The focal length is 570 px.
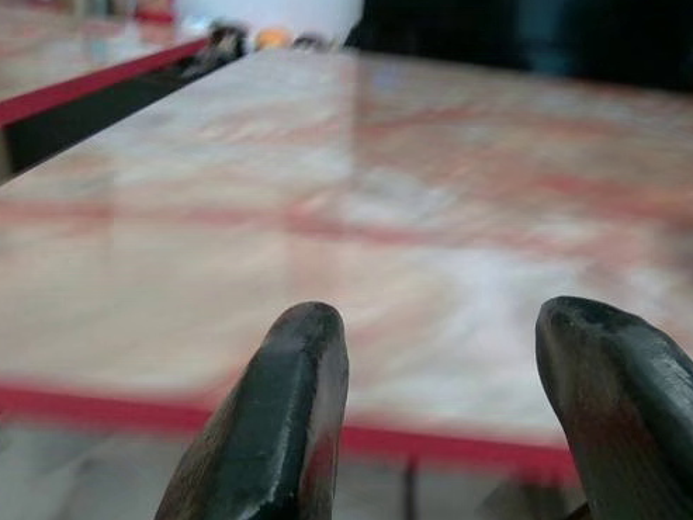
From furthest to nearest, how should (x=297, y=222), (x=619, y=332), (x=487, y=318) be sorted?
(x=297, y=222) > (x=487, y=318) > (x=619, y=332)

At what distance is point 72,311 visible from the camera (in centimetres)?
22.3

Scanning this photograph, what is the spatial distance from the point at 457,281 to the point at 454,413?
9.5 cm

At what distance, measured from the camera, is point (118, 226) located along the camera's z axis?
29.2 centimetres

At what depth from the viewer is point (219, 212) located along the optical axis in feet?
1.053

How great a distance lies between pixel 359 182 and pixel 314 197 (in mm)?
48

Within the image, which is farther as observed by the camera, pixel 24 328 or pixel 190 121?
pixel 190 121

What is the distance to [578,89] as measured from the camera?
2.958 ft

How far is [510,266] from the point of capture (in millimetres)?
294

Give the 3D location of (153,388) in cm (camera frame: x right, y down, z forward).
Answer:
(-6.3, 4.2, 19.0)

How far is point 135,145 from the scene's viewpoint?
41.3 centimetres

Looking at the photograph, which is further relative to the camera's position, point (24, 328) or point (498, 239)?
point (498, 239)

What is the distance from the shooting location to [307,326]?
0.085 metres

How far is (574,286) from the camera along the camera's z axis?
28.0 centimetres

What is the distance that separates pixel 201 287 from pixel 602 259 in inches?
8.45

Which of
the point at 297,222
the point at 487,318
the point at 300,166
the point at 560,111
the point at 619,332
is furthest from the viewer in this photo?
the point at 560,111

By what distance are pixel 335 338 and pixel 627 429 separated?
4.3 centimetres

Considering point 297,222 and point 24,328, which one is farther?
point 297,222

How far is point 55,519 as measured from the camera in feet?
3.108

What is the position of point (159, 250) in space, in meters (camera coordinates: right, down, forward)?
(-0.087, -0.004, 0.273)

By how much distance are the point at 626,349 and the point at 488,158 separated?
43.2 cm

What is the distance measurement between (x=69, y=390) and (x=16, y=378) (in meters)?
0.018

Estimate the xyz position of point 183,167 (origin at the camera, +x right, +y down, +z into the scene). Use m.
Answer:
(-0.105, -0.059, 0.381)
